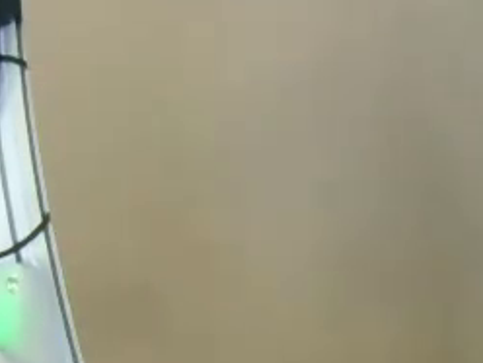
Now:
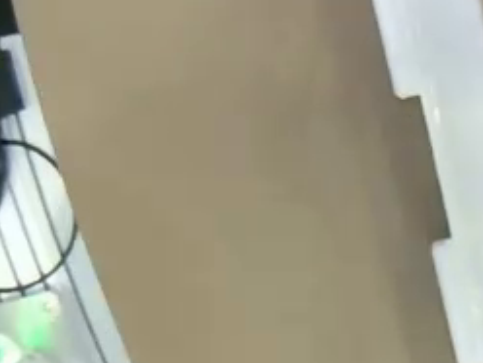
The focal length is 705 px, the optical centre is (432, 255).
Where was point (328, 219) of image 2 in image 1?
[427, 129]
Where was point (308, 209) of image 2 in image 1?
[396, 110]
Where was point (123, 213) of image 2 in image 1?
[100, 96]
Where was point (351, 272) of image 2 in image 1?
[457, 226]
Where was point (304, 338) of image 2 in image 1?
[364, 338]
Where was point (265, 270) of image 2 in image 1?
[312, 209]
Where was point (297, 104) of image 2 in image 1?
out of view
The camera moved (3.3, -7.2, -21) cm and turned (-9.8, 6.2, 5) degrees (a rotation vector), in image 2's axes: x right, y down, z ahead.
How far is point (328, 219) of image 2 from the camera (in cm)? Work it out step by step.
In image 1: (427, 129)
Lens distortion: small
Without the rotation = (427, 129) rotated by (9.8, -6.2, -5) degrees = (331, 2)
Shift in y = 2 - 219 = -217 px
Pixels from centre = 2 - 255 = -253 px
Depth = (focal length × move down - pixels from centre × move ahead) / shift = (705 × (-7.2) - (-253) × (-21)) / (-217) = (-5076 - 5313) / (-217) = -10389 / (-217) = 47.9 cm
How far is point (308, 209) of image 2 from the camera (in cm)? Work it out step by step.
In image 1: (396, 110)
Lens distortion: small
Without the rotation = (396, 110) rotated by (9.8, -6.2, -5) degrees = (296, -17)
Shift in y = -17 - 209 = -226 px
Pixels from centre = -17 - 255 = -272 px
Depth = (focal length × move down - pixels from centre × move ahead) / shift = (705 × (-7.2) - (-272) × (-21)) / (-226) = (-5076 - 5712) / (-226) = -10788 / (-226) = 47.7 cm
